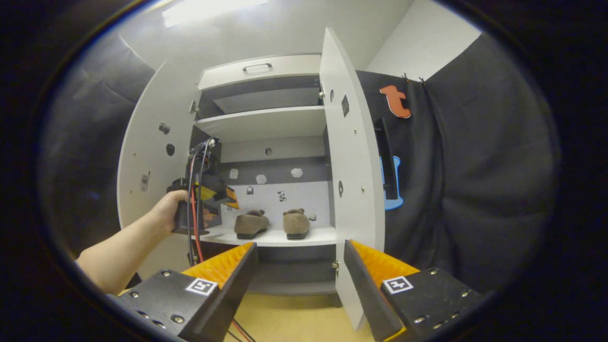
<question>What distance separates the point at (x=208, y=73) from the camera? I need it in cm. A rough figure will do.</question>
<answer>54cm.</answer>
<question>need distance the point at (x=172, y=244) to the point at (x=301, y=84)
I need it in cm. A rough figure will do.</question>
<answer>It's about 77cm.</answer>
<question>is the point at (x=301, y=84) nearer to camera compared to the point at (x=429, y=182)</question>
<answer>yes</answer>
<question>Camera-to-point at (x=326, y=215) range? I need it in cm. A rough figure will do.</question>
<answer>72cm or so.</answer>
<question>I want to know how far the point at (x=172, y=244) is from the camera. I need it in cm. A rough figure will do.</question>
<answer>Around 32cm.</answer>
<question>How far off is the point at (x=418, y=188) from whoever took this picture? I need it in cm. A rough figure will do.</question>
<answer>83cm, roughly.</answer>
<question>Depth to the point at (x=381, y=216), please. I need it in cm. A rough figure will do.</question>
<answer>About 19cm from the camera.</answer>
